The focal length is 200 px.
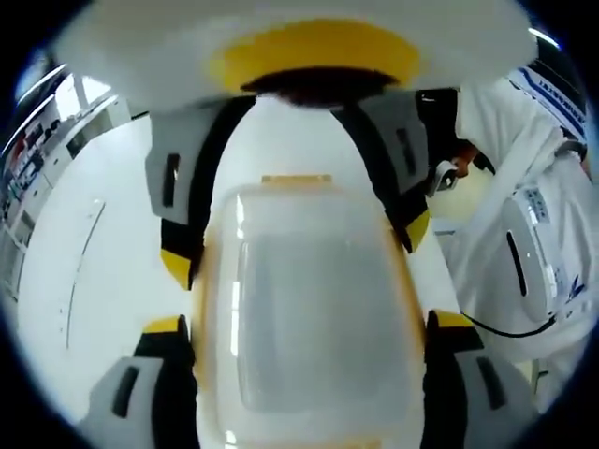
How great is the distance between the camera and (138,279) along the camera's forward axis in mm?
168

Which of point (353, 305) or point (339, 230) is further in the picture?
point (339, 230)

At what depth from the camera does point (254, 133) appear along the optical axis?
1.157 feet

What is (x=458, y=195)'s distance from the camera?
1.446m

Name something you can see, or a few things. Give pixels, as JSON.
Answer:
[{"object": "white table", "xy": [103, 282]}, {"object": "yellow latch", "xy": [296, 178]}]

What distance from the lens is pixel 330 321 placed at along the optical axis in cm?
16.8

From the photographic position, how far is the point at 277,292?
18.3 cm

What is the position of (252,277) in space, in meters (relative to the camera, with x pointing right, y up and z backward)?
(-0.052, -0.054, -0.189)

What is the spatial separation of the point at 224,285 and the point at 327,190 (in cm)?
17.8

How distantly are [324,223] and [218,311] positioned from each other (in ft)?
0.505

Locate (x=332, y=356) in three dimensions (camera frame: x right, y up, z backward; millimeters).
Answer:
(26, -120, -148)

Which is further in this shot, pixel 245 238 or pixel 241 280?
pixel 245 238

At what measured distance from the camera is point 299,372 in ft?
0.451

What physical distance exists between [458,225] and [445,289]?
16.74 inches

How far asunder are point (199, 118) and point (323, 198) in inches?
8.31

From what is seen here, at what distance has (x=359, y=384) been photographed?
0.130 metres

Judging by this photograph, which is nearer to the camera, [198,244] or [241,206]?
[198,244]

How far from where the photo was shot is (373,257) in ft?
0.694
